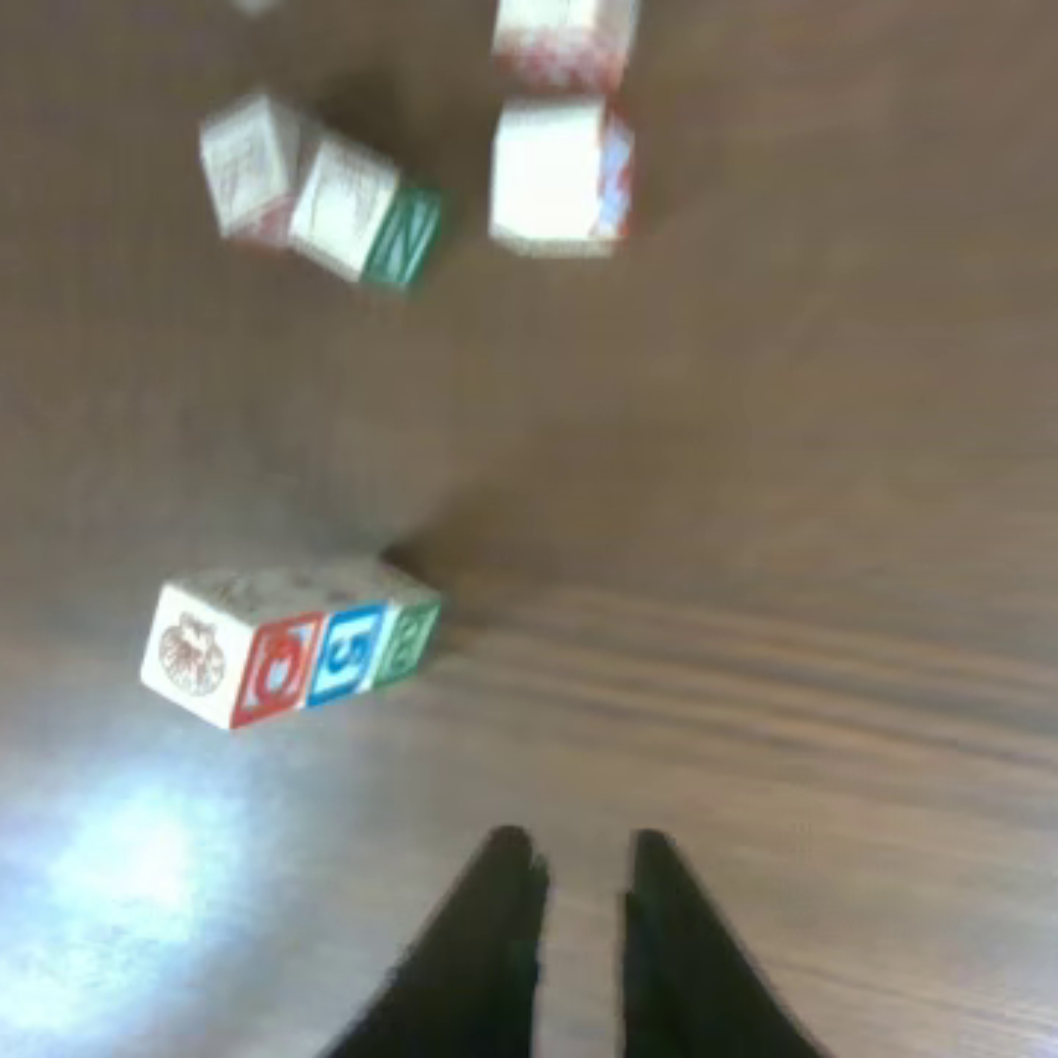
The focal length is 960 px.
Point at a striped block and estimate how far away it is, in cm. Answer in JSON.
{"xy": [277, 642], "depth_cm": 24.7}
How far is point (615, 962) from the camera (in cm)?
30.5
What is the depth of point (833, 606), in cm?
27.6
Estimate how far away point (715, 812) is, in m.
0.29
